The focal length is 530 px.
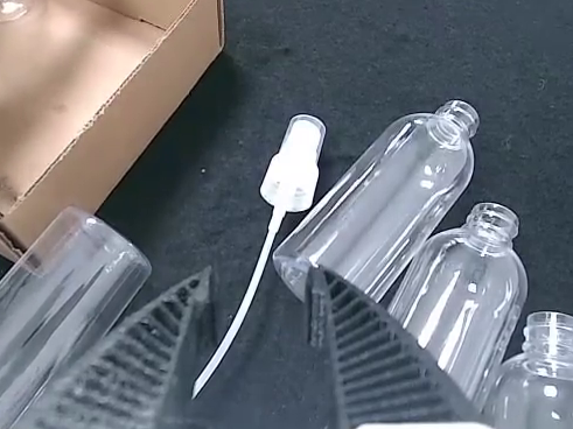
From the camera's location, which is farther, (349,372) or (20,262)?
(20,262)

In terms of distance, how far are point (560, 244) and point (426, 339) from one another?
89 mm

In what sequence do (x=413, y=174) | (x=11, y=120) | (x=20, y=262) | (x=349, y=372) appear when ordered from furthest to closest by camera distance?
(x=11, y=120), (x=413, y=174), (x=20, y=262), (x=349, y=372)

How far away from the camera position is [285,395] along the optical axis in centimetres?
19.9

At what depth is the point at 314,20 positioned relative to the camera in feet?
0.910

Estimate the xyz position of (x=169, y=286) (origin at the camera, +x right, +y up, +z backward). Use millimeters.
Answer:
(-47, -29, -214)

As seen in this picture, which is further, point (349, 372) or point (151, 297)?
point (151, 297)

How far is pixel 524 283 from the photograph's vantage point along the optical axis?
0.192m

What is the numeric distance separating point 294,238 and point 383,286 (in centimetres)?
3.7

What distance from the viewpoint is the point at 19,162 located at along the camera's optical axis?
235mm

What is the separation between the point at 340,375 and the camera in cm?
9.6

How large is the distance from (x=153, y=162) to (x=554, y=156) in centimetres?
18.3

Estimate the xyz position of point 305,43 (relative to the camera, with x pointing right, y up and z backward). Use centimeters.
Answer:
(1.0, 8.8, -27.0)

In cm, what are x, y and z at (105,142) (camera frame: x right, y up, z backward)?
(-7.2, 2.8, -20.6)

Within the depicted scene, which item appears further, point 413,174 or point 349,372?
point 413,174

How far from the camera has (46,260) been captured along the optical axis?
180 mm

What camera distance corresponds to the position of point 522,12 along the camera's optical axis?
11.21 inches

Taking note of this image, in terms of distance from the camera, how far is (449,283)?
7.36 inches

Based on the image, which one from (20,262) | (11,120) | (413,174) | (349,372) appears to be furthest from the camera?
(11,120)

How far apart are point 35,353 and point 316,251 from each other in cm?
10.1

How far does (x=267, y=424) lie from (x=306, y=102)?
0.475 feet

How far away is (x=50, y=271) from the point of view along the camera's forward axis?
0.179 meters

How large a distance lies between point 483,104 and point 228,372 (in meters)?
0.172
